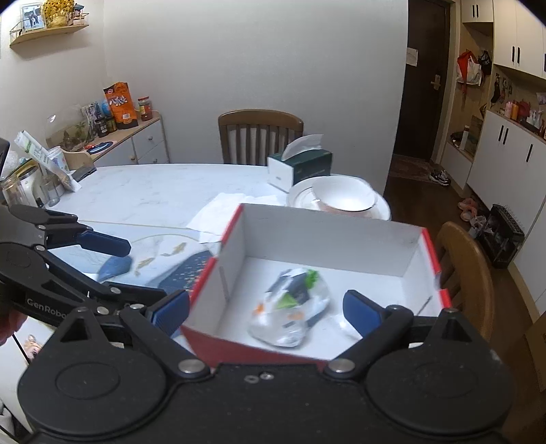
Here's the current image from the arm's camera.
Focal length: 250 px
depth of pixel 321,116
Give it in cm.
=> 116.2
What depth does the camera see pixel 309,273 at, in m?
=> 0.327
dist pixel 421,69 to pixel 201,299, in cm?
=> 307.5
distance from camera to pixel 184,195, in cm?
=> 59.8
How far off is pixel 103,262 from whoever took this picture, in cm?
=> 42.1
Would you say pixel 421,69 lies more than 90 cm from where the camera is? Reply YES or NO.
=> YES
